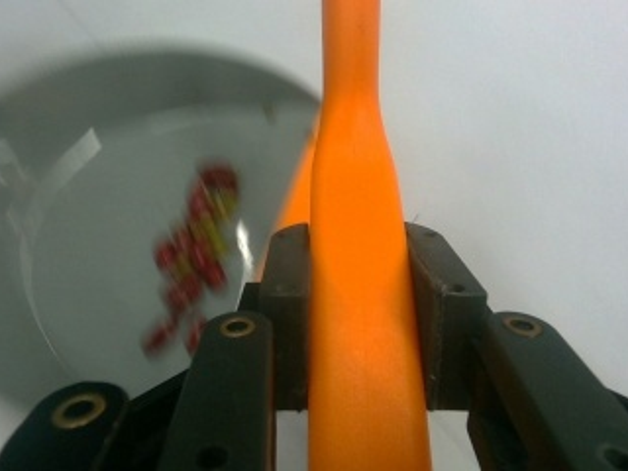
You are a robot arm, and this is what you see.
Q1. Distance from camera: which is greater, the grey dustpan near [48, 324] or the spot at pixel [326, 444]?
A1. grey dustpan near [48, 324]

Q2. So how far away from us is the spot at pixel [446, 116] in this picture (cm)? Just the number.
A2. 23.1

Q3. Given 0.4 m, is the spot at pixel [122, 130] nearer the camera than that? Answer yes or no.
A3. yes

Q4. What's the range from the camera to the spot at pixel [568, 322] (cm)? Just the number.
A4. 17.1

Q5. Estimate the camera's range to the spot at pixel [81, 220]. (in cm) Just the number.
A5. 20.4

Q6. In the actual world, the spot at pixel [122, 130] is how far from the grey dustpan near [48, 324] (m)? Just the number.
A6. 0.109

